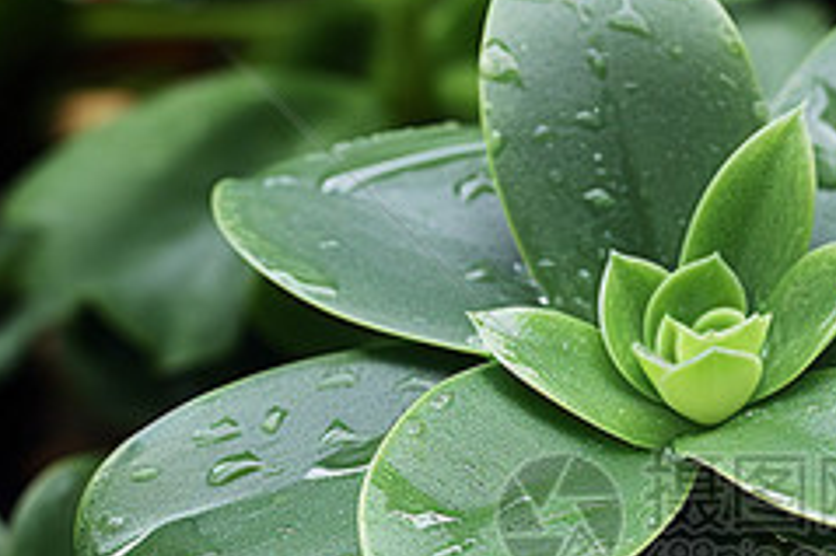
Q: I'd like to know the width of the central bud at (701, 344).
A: approximately 1.8 centimetres
